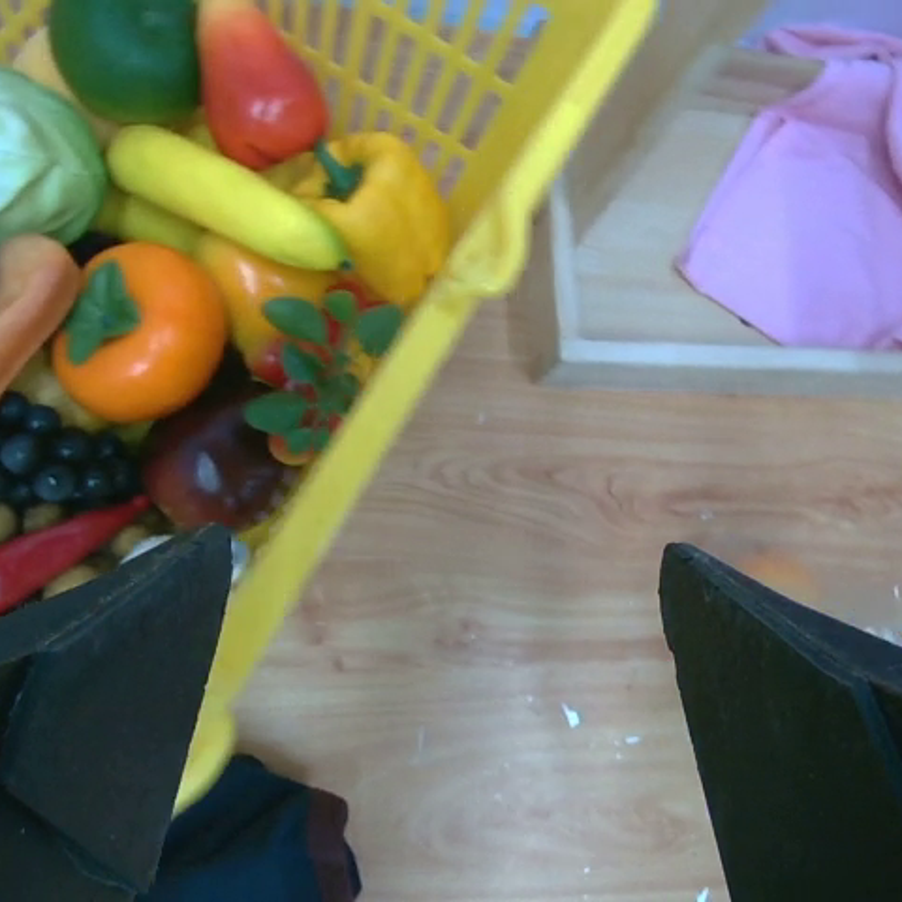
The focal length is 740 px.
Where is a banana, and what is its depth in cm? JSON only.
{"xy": [156, 164], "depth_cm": 35.0}
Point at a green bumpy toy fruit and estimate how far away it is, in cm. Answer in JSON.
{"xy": [126, 57], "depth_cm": 33.9}
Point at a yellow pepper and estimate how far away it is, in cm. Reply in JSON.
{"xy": [369, 183], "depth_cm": 36.2}
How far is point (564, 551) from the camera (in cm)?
46.6
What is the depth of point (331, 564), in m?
0.44
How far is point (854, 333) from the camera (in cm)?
52.5
